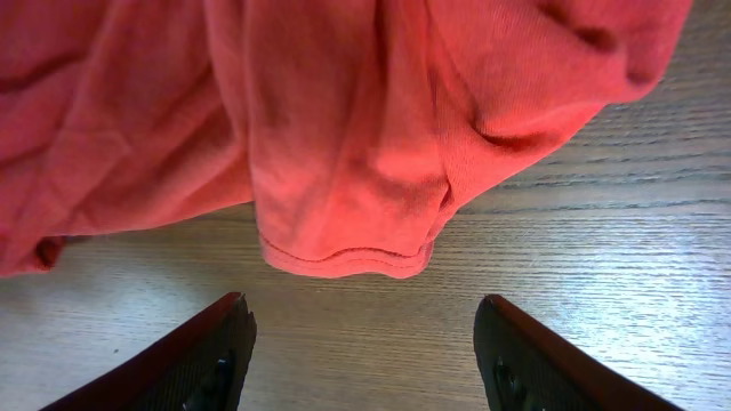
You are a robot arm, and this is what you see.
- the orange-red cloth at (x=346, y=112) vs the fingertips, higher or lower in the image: higher
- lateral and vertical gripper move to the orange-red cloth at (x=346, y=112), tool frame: left 6 millimeters, up 46 millimeters
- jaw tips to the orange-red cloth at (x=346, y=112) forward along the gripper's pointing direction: 62 millimeters
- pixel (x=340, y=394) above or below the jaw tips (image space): below
